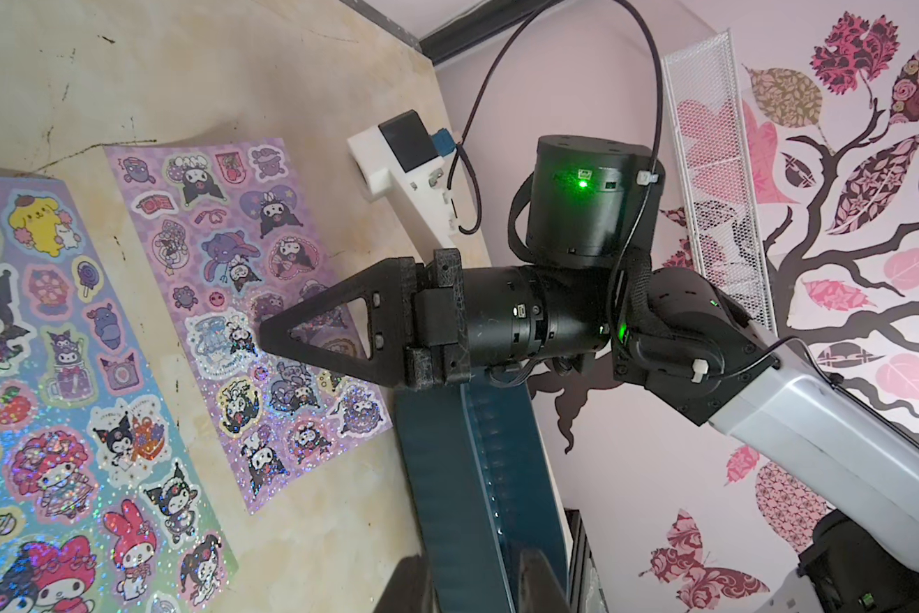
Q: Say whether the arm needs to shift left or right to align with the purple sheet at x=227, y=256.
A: left
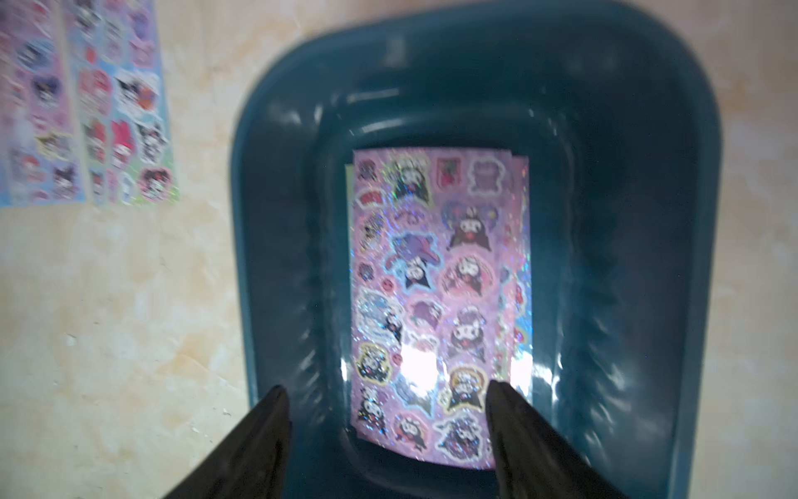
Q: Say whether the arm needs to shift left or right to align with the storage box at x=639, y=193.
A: right
